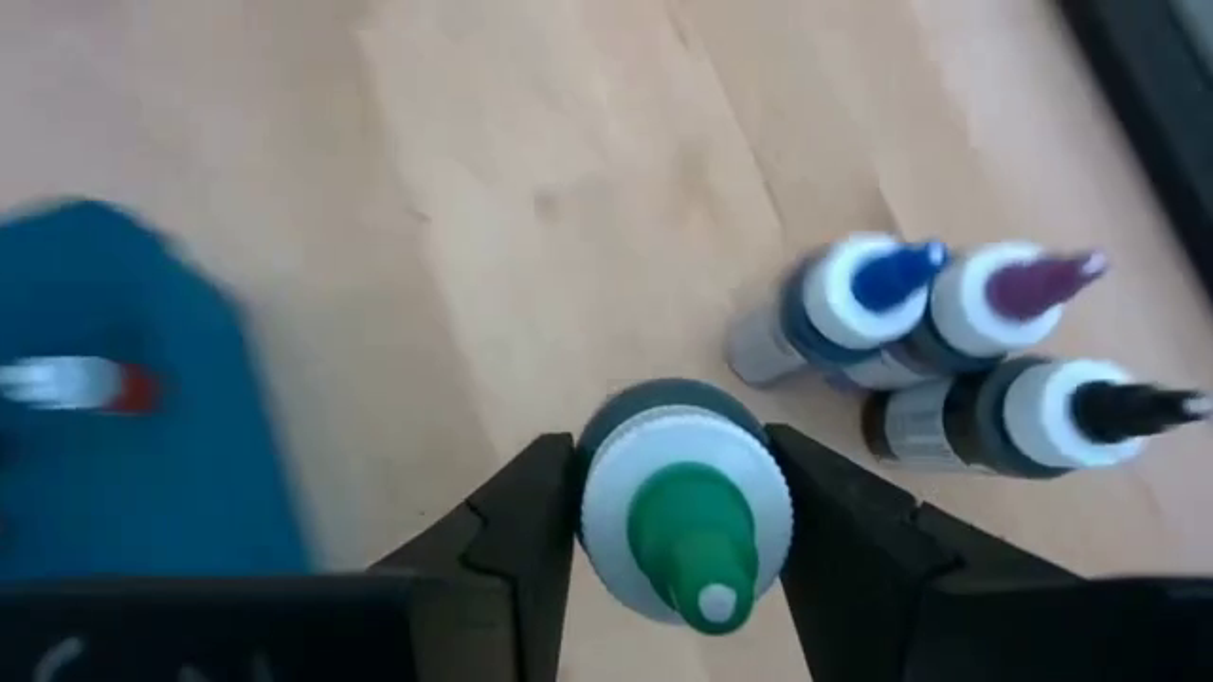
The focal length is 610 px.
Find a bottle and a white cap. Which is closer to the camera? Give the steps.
Bottle: at (685, 537), depth: about 7.0 cm
White cap: at (1047, 434), depth: about 15.4 cm
Comparison: 7.0 < 15.4
Closer to the camera: bottle
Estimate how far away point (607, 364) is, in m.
0.251
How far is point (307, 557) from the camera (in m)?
0.232
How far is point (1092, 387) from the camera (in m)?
0.148
